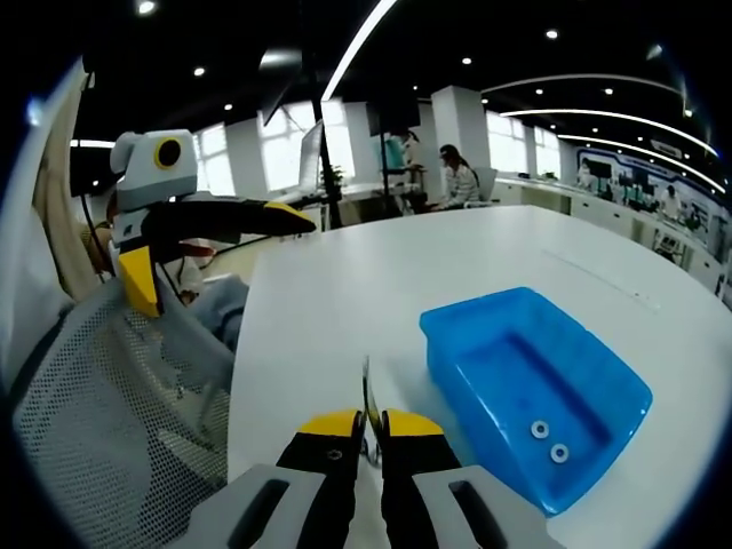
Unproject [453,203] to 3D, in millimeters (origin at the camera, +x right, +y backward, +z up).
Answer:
(750, -1958, 793)

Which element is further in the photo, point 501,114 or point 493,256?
point 501,114

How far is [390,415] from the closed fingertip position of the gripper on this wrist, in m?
0.031

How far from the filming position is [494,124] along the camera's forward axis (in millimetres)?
3855

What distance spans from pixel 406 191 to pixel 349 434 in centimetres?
234.8

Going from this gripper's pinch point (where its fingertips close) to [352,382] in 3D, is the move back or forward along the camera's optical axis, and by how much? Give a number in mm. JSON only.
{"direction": "forward", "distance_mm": 73}

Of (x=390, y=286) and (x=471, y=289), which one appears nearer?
(x=471, y=289)

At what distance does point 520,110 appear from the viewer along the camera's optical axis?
3346mm

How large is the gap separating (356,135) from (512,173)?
3703 mm

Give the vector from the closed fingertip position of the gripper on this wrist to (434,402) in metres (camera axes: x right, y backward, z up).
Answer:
(0.046, -0.044, -0.024)

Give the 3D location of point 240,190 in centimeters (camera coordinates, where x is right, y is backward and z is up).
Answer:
(-224.3, -350.6, 176.9)

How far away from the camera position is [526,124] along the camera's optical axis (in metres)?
4.018

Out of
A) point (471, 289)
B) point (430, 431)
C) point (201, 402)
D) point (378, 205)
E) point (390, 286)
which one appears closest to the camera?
point (430, 431)

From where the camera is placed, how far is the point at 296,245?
619 mm

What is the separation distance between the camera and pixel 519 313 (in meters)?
0.202

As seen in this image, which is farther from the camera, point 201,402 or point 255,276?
point 255,276

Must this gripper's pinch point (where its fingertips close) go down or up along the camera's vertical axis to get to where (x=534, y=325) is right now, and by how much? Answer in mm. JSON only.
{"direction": "up", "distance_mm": 30}

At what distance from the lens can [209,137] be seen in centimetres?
287.4

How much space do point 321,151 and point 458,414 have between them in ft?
2.925

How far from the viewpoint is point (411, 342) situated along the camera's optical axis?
0.237 m

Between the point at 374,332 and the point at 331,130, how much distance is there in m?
4.499

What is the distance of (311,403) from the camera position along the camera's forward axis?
18.2 cm

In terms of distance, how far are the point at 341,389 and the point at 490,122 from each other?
5.879m

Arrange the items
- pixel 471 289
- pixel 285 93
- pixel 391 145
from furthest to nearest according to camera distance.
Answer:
pixel 391 145 > pixel 285 93 > pixel 471 289

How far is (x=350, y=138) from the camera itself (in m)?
3.762

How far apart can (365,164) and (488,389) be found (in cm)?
457.5

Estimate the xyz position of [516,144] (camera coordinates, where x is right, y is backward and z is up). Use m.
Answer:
(3.525, -4.185, 3.535)
